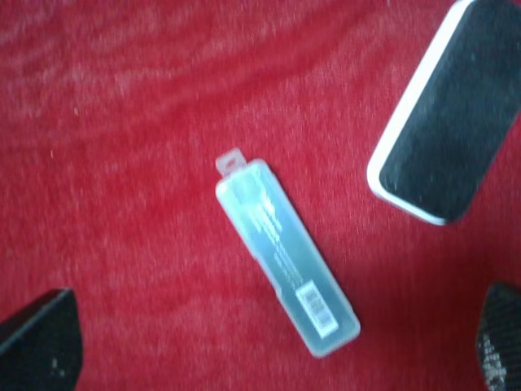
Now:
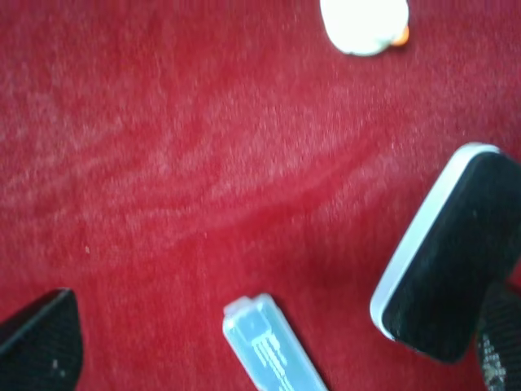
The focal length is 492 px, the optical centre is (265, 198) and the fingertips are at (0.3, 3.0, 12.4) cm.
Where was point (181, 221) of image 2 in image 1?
[171, 83]
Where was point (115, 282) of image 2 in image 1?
[105, 147]
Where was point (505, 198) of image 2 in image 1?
[503, 40]
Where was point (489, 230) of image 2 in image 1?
[488, 74]
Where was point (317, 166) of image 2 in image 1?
[311, 24]
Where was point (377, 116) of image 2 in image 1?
out of view
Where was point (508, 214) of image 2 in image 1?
[507, 58]
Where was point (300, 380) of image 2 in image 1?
[296, 247]
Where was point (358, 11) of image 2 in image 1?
out of view
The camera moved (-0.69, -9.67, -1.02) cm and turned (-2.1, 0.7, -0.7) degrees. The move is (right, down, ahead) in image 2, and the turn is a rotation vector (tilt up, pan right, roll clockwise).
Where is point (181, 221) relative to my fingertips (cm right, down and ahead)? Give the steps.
Same point in image 1: (171, 83)
Lens distortion: small
With the camera's turn undone = (171, 83) rotated by (2.1, -0.7, 0.7) degrees = (165, 62)
Shift in y = 62 - 221 = -159 px
Pixels from centre = 62 - 198 = -136 px
Depth = (focal length · move down - pixels from centre · move ahead) / shift = (492 · (-9.67) - (-136) · (-1.02)) / (-159) = (-4757.64 - 138.72) / (-159) = -4896.36 / (-159) = 30.8 cm
Right of the camera = (x - centre x) · depth / focal length = (181 - 265) · 30.8 / 492 = -5.3 cm
Down from the camera = (y - centre y) · depth / focal length = (221 - 198) · 30.8 / 492 = 1.4 cm
Offset = (right, down, depth) - fingertips = (-5.3, 1.4, 30.8) - (0.3, 3.0, 12.4) = (-5.6, -1.6, 18.4) cm
Would the fingertips close on that exact spot? no
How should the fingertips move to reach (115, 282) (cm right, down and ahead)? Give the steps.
Same point in image 1: (105, 147)
Lens distortion: small
With the camera's turn undone = (105, 147) rotated by (2.1, -0.7, 0.7) degrees = (98, 126)
Shift in y = 126 - 282 = -156 px
Pixels from centre = 126 - 198 = -72 px
Depth = (focal length · move down - pixels from centre · move ahead) / shift = (492 · (-9.67) - (-72) · (-1.02)) / (-156) = (-4757.64 - 73.44) / (-156) = -4831.08 / (-156) = 31.0 cm
Right of the camera = (x - centre x) · depth / focal length = (115 - 265) · 31.0 / 492 = -9.5 cm
Down from the camera = (y - centre y) · depth / focal length = (282 - 198) · 31.0 / 492 = 5.3 cm
Offset = (right, down, depth) - fingertips = (-9.5, 5.3, 31.0) - (0.3, 3.0, 12.4) = (-9.8, 2.3, 18.6) cm
Would the fingertips close on that exact spot? no
